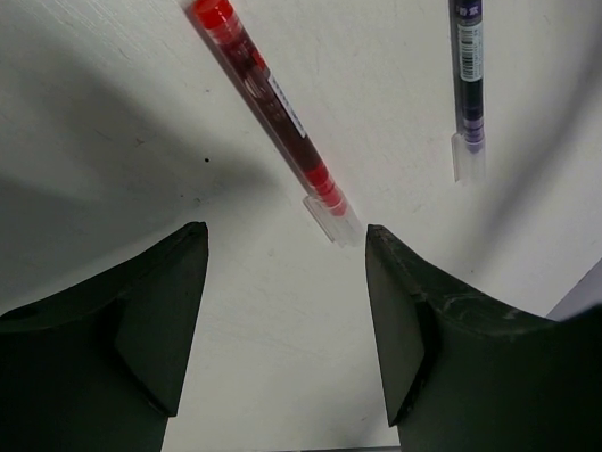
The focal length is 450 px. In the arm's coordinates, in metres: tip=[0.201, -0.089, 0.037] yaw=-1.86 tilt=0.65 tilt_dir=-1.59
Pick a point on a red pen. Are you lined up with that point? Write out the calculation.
Red pen: at (212, 8)
Spot straight below the gripper: (243, 188)
Gap right in the image ~ -0.006 m
Gap up in the image ~ 0.070 m
Image right, in the arm's axes = (cos(yaw), sin(yaw)) = (cos(-1.86), sin(-1.86)) = (-0.285, -0.958)
Image up, in the arm's axes = (-sin(yaw), cos(yaw)) = (0.958, -0.285)
Move = gap right * image right + gap up * image up = -0.006 * (-0.285, -0.958) + 0.070 * (0.958, -0.285) = (0.069, -0.014) m
Goal = tip + move = (0.201, -0.089) + (0.069, -0.014) = (0.270, -0.103) m
Length of the move = sqrt(0.069**2 + (-0.014)**2) = 0.070 m
Lined up (within 0.02 m)? 0.070 >= 0.02, so no
